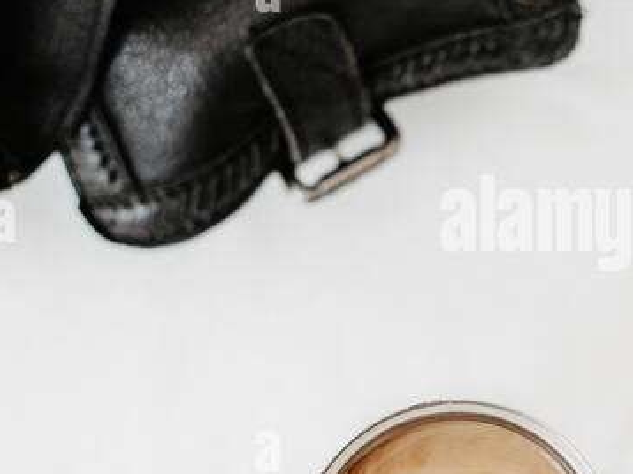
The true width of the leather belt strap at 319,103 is 1.0 inches.
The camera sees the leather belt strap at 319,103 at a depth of 24.1 inches.
